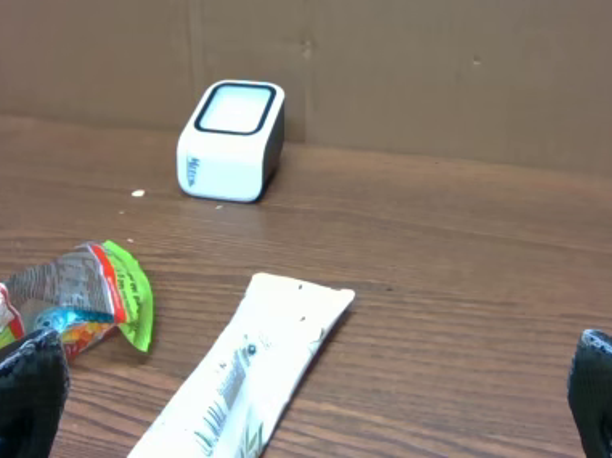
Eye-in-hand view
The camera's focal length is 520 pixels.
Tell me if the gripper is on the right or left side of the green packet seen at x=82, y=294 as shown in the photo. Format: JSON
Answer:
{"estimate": "right"}
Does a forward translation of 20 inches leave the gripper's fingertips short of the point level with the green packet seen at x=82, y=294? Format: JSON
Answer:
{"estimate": false}
